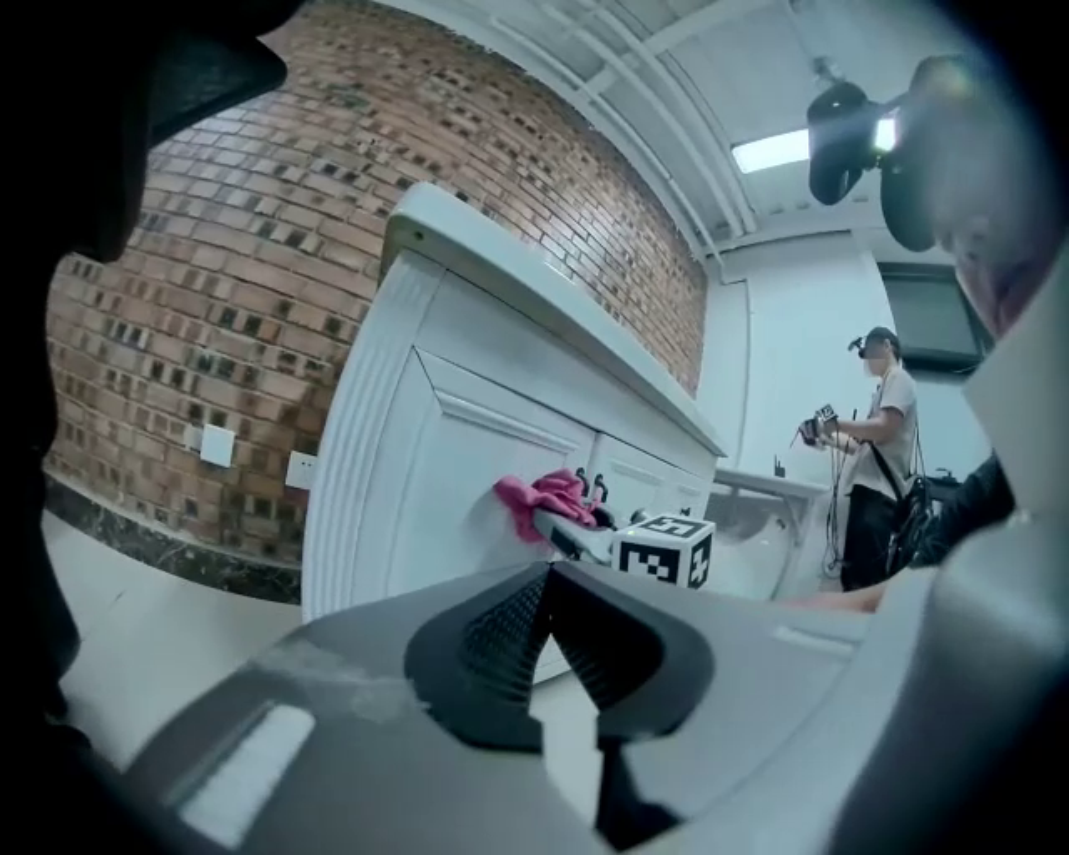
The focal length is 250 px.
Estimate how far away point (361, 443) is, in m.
0.20
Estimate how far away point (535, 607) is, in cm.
9.0
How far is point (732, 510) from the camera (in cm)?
123.9
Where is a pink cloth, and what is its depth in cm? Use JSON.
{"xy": [558, 491], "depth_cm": 29.3}
